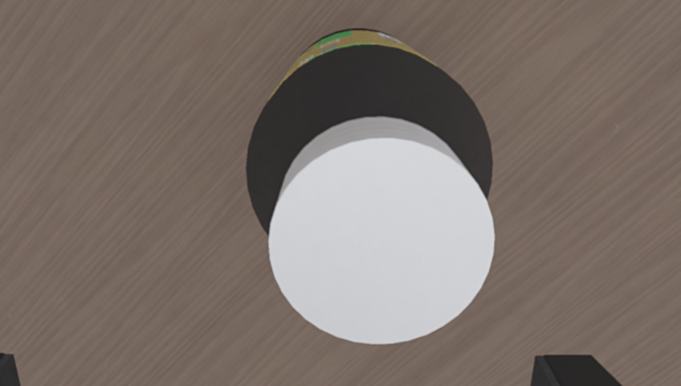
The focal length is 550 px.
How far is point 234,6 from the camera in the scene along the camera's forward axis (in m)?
0.162

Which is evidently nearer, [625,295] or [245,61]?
[245,61]

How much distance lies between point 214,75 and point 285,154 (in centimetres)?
9.1

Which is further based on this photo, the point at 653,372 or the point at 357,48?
the point at 653,372

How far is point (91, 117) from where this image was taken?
0.566 ft

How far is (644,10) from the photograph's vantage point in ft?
0.532

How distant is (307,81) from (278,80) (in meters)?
0.078

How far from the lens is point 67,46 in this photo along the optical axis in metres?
0.165

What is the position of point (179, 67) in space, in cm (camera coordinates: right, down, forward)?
(-4.9, -3.8, 16.7)

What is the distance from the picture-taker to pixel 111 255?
0.618 ft

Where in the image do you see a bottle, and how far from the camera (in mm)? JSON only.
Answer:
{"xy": [373, 189], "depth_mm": 71}

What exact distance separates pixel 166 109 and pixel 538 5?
117mm

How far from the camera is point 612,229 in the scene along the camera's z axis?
0.185 m

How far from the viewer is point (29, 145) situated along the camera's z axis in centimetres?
17.5

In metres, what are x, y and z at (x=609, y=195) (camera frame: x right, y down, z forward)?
(0.089, 0.001, 0.181)

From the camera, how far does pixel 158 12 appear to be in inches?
6.38

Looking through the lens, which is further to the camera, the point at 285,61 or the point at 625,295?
the point at 625,295

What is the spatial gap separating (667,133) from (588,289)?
59 millimetres
